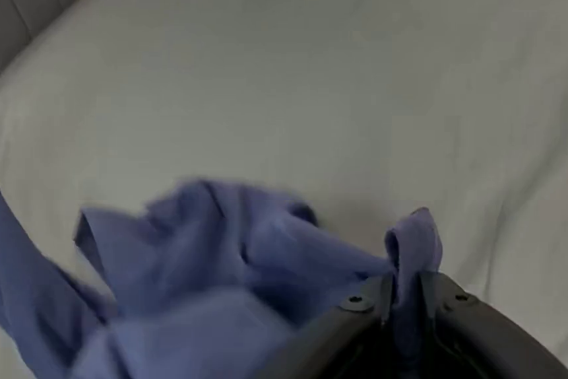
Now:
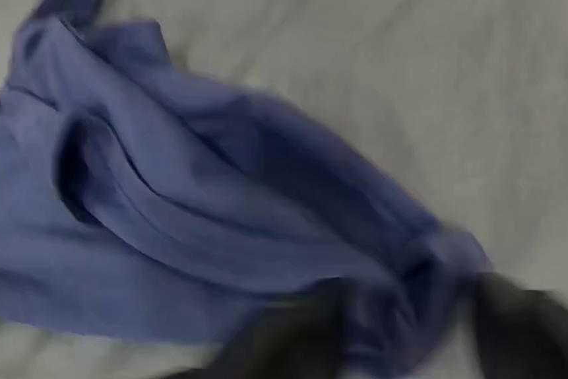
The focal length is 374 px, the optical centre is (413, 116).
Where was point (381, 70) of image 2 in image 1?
out of view
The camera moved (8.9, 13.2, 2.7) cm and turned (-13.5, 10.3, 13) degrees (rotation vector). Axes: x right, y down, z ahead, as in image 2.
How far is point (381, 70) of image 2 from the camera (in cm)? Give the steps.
In image 1: out of view, so can't triangulate
Depth ~ 18.8 cm
